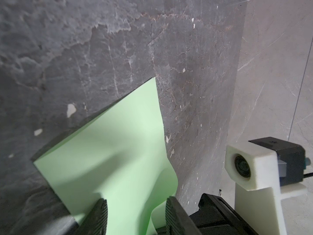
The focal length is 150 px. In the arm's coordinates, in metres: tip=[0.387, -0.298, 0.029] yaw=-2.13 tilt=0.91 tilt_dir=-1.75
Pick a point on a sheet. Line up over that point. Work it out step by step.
Sheet: at (120, 145)
Going straight down, the gripper lands at: (116, 196)
Offset right in the image ~ 0.002 m
Offset up in the image ~ 0.036 m
Image right, in the arm's axes = (cos(yaw), sin(yaw)) = (cos(-2.13), sin(-2.13)) = (-0.531, -0.848)
Image up, in the arm's axes = (-sin(yaw), cos(yaw)) = (0.848, -0.531)
Move = offset right * image right + offset up * image up = 0.002 * (-0.531, -0.848) + 0.036 * (0.848, -0.531) = (0.029, -0.021) m
Goal = tip + move = (0.387, -0.298) + (0.029, -0.021) = (0.416, -0.319) m
Length of the move = sqrt(0.029**2 + (-0.021)**2) = 0.036 m
Lined up before moving (within 0.02 m)? 0.036 >= 0.02, so no
